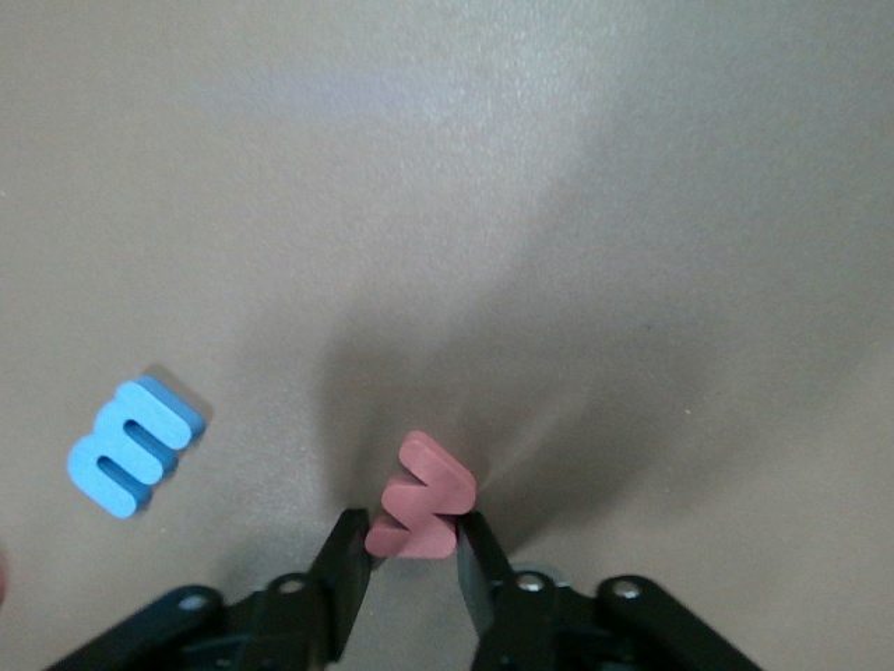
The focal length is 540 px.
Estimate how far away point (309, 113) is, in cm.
14.1
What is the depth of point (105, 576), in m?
0.165
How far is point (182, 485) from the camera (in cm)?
15.9
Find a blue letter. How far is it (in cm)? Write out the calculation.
Location: (133, 446)
Endpoints: (90, 499), (175, 391)
Apparent size = sqrt((175 - 90)^2 + (499 - 391)^2) = 137 px
Actual size: about 3.9 cm
Depth = focal length * actual size / apparent size = 540 * 3.9 / 137 = 15.4 cm
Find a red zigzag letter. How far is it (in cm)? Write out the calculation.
Location: (423, 505)
Endpoints: (406, 557), (447, 451)
Apparent size = sqrt((447 - 406)^2 + (557 - 451)^2) = 114 px
Actual size: about 3.1 cm
Depth = focal length * actual size / apparent size = 540 * 3.1 / 114 = 14.7 cm
